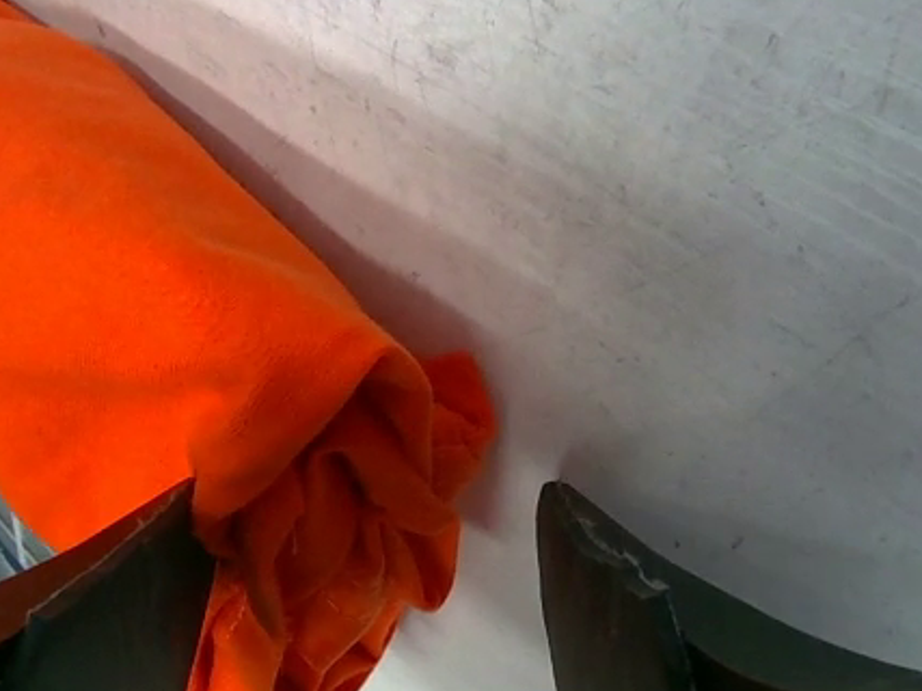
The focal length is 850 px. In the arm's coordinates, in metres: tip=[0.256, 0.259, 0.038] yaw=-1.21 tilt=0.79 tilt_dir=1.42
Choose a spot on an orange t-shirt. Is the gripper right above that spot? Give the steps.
Orange t-shirt: at (46, 238)
Spot straight below the gripper: (377, 497)
Gap right in the picture ≈ -0.048 m
Gap up in the picture ≈ 0.043 m
Picture right, in the arm's axes = (cos(yaw), sin(yaw)) = (cos(-1.21), sin(-1.21)) = (0.353, -0.936)
Picture up, in the arm's axes = (-sin(yaw), cos(yaw)) = (0.936, 0.353)
Move = gap right · picture right + gap up · picture up = -0.048 · (0.353, -0.936) + 0.043 · (0.936, 0.353) = (0.023, 0.060) m
Goal = tip + move = (0.256, 0.259) + (0.023, 0.060) = (0.279, 0.319) m
Distance to move = √(0.023² + 0.060²) = 0.064 m
Lined up (within 0.02 m)? 0.064 ≥ 0.02, so no
